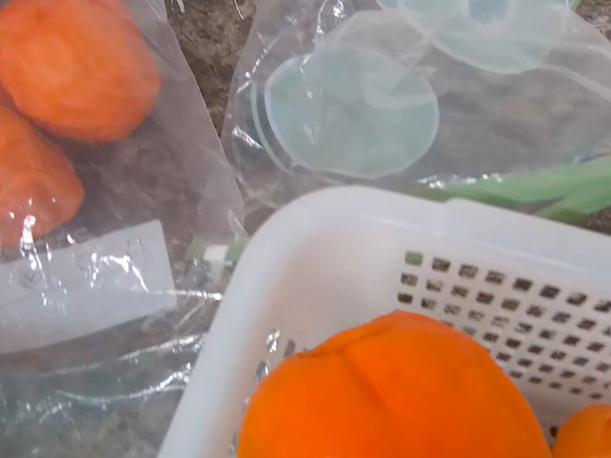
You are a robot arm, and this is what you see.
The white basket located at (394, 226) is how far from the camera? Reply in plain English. It's roughly 6.1 in from the lens.
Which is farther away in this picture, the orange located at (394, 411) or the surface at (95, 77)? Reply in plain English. The surface at (95, 77) is further.
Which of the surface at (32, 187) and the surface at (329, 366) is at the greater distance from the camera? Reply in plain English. the surface at (32, 187)
